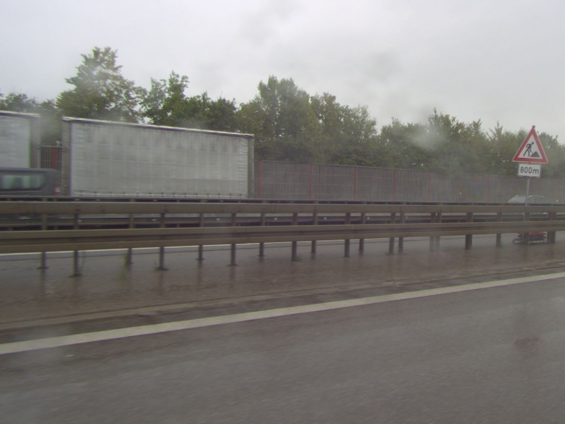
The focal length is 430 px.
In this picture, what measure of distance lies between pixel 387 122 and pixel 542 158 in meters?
29.0

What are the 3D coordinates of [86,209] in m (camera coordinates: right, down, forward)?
(-3.12, -0.05, 7.17)

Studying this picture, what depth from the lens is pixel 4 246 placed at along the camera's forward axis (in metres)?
6.56

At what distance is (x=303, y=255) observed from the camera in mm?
9215

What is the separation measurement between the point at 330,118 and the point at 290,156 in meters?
4.99

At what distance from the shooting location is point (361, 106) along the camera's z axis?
36634 millimetres

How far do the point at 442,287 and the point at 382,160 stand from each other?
30.3m

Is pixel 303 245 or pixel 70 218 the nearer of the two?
pixel 70 218

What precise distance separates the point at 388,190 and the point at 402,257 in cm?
2611

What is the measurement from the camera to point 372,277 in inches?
291

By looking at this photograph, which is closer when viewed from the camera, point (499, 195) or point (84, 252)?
point (84, 252)

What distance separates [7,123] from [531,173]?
1801 cm

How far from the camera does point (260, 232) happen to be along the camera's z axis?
8.33 metres

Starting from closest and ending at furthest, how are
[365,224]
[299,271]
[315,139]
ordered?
1. [299,271]
2. [365,224]
3. [315,139]

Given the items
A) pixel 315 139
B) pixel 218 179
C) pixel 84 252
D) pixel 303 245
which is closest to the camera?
pixel 84 252

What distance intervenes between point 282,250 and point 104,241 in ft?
12.5

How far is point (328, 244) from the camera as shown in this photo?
10.7 meters

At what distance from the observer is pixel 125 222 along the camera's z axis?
8261mm

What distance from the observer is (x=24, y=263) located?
793 centimetres

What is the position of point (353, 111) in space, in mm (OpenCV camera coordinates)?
(6166, -8386, 36420)

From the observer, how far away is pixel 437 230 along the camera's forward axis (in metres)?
10.3

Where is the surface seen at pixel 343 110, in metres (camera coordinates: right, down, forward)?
(5.85, -9.27, 39.95)

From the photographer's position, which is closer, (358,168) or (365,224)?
(365,224)
